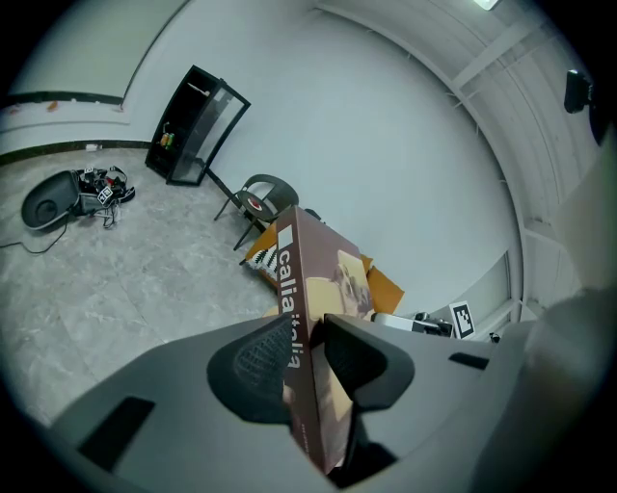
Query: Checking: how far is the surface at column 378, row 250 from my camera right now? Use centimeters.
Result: about 150.3 centimeters
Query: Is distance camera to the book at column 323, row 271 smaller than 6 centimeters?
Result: no
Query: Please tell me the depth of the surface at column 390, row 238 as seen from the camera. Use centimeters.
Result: about 142.9 centimeters
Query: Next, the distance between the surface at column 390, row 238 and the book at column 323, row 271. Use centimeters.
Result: about 157.3 centimeters
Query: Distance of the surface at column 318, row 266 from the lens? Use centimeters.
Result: about 12.5 centimeters
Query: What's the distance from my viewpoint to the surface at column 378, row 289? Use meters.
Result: about 1.438 meters
